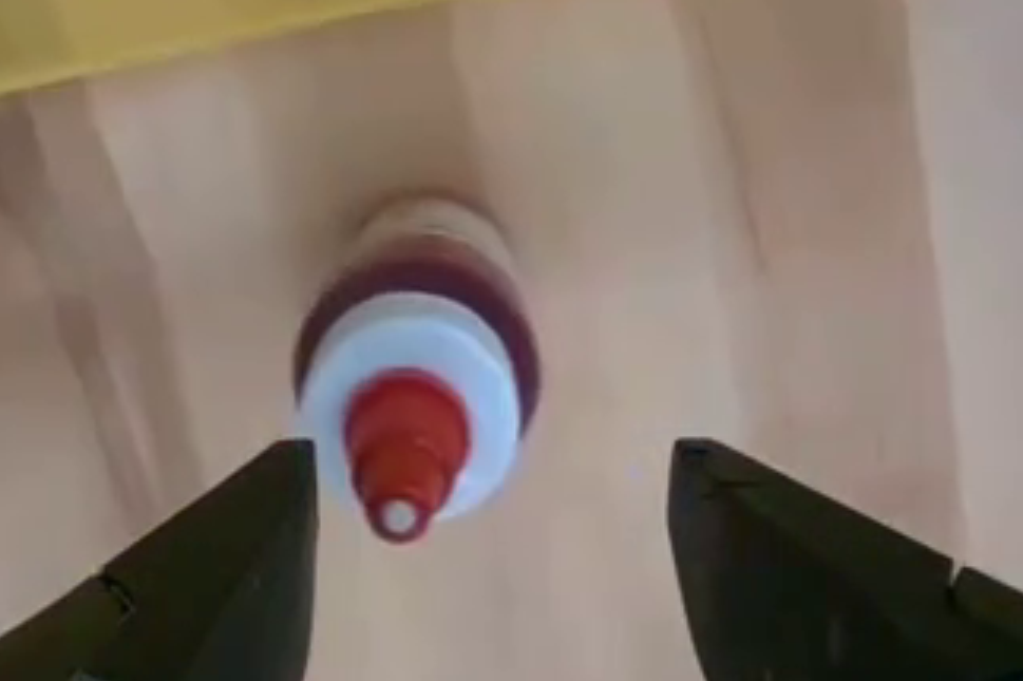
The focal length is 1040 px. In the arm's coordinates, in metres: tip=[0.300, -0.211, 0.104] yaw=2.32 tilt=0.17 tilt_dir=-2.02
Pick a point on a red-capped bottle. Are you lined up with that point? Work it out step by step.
Red-capped bottle: at (419, 375)
Spot straight below the gripper: (509, 450)
Error right in the picture ≈ -0.010 m
Error up in the picture ≈ 0.010 m
Picture right, in the arm's axes = (cos(yaw), sin(yaw)) = (cos(2.32), sin(2.32)) = (-0.681, 0.732)
Picture up, in the arm's axes = (-sin(yaw), cos(yaw)) = (-0.732, -0.681)
Move = error right × picture right + error up × picture up = -0.010 × (-0.681, 0.732) + 0.010 × (-0.732, -0.681) = (-0.001, -0.014) m
New position = tip + move = (0.300, -0.211) + (-0.001, -0.014) = (0.299, -0.225) m
Length of the move = √((-0.001)² + (-0.014)²) = 0.014 m
Lined up (within 0.02 m)? 0.014 < 0.02, so yes
